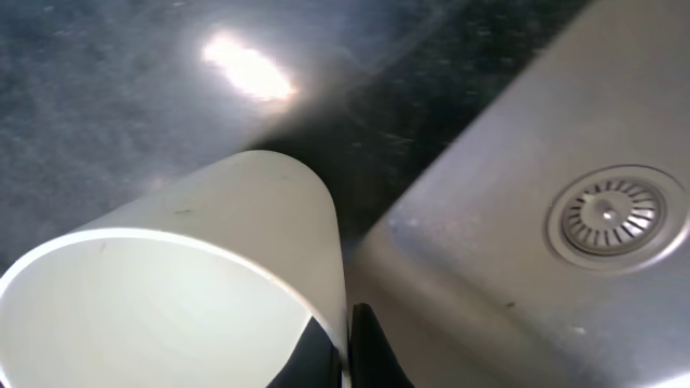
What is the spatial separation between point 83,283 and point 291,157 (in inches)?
3.15

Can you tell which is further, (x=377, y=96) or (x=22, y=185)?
(x=22, y=185)

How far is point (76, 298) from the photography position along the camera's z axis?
8.7 cm

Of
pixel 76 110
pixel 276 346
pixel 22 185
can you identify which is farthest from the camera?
pixel 22 185

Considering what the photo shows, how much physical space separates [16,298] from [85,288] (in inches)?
0.53

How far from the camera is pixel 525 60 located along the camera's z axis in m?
0.113

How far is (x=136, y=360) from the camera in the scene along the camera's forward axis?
95 millimetres

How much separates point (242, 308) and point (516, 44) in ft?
0.405

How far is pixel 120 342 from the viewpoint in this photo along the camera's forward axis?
0.307ft

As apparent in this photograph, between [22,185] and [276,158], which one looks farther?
[22,185]

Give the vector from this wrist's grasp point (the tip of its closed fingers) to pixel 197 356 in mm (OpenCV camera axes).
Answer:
(-44, 13, 7)

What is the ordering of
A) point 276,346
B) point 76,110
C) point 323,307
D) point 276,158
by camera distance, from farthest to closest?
point 76,110 → point 276,158 → point 276,346 → point 323,307

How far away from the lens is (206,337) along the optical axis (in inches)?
4.24

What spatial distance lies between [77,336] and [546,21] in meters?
0.158

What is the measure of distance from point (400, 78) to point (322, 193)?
0.050 meters

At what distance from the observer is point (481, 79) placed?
4.67 inches

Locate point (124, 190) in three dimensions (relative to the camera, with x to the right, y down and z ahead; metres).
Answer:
(-0.106, -0.003, 0.170)

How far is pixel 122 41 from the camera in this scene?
0.444ft

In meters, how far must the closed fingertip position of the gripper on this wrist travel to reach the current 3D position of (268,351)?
0.030

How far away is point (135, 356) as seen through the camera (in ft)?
0.313

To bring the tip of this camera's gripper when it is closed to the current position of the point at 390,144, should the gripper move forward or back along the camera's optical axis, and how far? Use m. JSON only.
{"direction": "forward", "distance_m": 0.037}

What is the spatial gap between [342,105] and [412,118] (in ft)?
0.086

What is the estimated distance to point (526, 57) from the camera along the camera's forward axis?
0.112 metres

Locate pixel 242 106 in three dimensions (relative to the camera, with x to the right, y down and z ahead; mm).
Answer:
(-40, -36, 138)

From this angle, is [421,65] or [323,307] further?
[421,65]

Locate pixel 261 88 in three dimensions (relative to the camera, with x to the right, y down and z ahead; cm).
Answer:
(-3.1, -4.1, 13.4)

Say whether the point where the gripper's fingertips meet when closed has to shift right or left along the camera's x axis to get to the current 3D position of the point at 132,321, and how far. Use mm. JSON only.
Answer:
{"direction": "left", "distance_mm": 59}
